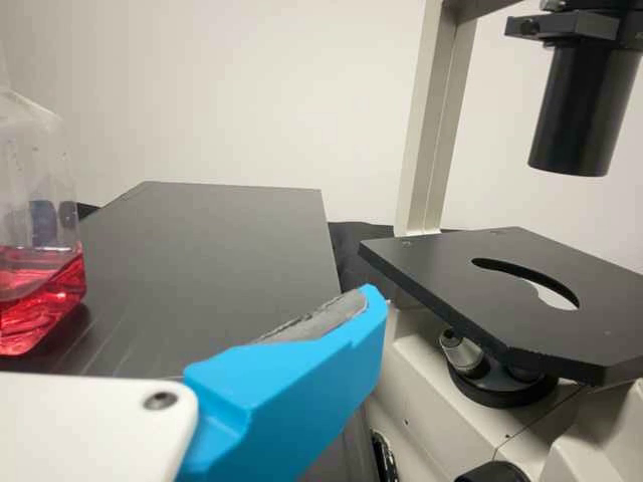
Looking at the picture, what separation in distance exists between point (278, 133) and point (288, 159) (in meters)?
0.053

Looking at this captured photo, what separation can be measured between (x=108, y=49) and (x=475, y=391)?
2.714ft

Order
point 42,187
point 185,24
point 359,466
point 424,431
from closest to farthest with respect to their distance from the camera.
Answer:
point 359,466
point 42,187
point 424,431
point 185,24

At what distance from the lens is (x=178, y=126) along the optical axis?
2.755 feet

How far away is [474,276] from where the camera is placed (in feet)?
1.035

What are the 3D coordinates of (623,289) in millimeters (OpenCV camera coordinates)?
(210, 35, 309)

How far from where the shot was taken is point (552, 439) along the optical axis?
0.282m

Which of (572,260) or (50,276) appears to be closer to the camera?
(50,276)

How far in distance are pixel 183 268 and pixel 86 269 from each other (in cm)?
7.3

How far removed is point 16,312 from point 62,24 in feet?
2.477

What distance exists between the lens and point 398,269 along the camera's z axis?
12.64 inches

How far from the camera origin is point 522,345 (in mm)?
231

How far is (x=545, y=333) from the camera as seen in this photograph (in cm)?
24.5

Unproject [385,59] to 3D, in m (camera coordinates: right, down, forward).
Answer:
(0.115, -0.330, 0.804)

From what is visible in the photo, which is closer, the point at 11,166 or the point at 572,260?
the point at 11,166

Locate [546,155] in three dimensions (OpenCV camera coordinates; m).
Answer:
(0.138, -0.052, 0.272)

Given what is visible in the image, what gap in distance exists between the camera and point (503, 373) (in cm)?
31.1

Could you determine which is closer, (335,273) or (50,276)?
(50,276)

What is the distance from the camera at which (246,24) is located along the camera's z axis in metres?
0.784

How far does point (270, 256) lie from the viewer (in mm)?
398

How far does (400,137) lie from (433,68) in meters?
0.486

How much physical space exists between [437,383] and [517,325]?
0.362 feet

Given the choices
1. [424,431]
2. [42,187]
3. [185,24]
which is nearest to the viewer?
[42,187]
